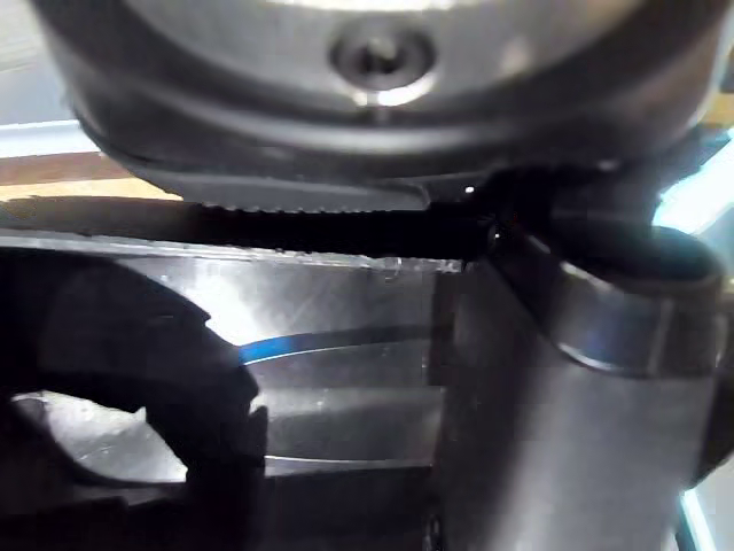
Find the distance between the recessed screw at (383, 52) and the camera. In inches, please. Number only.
1.7
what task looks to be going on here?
it's not clear, since the view is mostly filled with close-up mechanical parts and no obvious task can be seen.
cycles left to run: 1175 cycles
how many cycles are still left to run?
there are 1175 cycles left to run.
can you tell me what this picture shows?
it's a blurry close-up of dark and silvery mechanical parts, with a rounded metal piece at the top, a dark cylinder-like part on the right and a shiny surface with a blue streak on the left.
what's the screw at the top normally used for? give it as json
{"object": "screw", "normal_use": "fastening parts together"}
